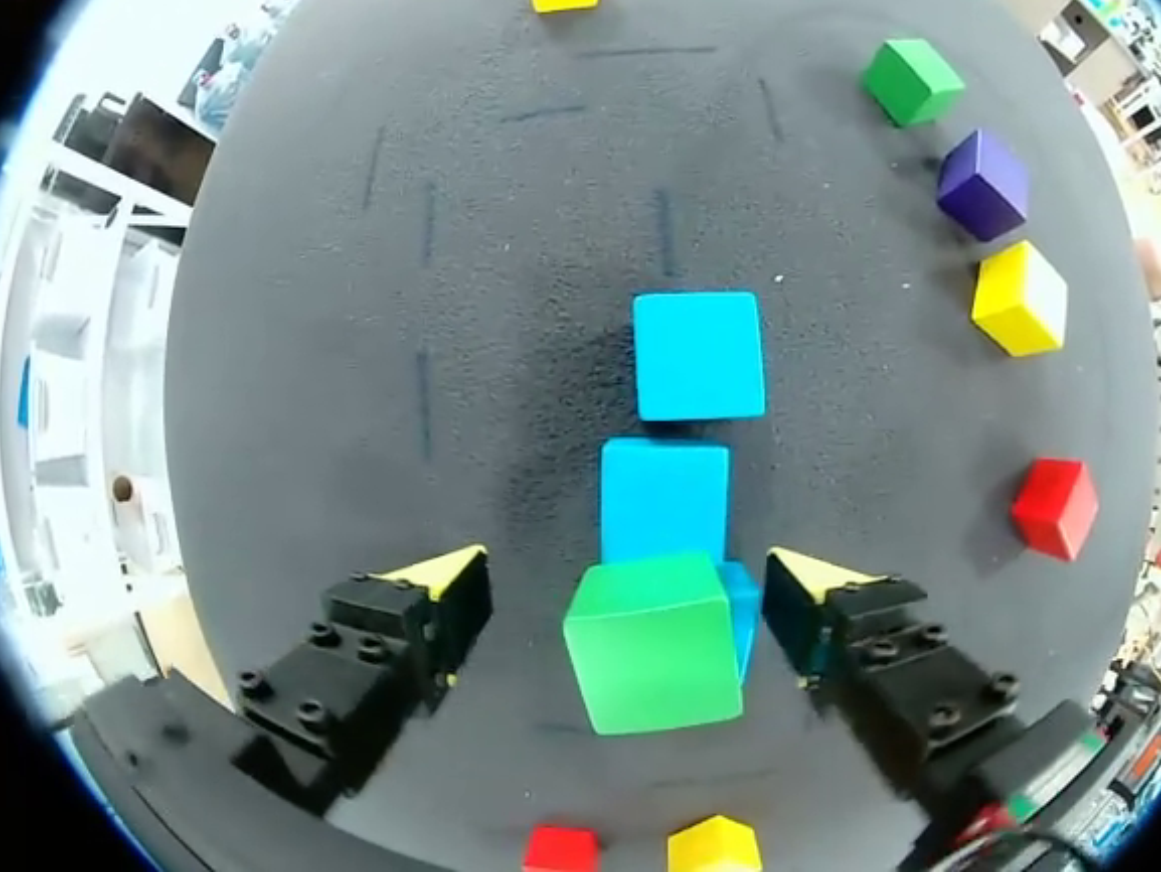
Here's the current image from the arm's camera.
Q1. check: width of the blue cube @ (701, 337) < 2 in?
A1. yes

